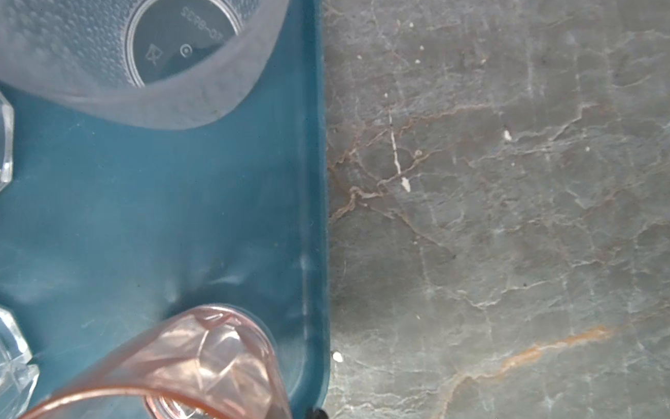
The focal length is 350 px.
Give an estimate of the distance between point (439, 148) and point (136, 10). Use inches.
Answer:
The vector from point (439, 148) to point (136, 10) has a length of 5.2 inches.
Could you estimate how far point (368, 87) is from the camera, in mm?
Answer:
The camera is separated from point (368, 87) by 150 millimetres.
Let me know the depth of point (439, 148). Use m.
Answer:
The range from the camera to point (439, 148) is 0.157 metres.
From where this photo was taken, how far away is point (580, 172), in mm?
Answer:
The camera sees point (580, 172) at a depth of 171 millimetres.
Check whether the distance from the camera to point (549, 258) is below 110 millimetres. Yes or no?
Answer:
No.
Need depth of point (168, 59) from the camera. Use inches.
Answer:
From the viewpoint of this photo, point (168, 59) is 5.1 inches away.
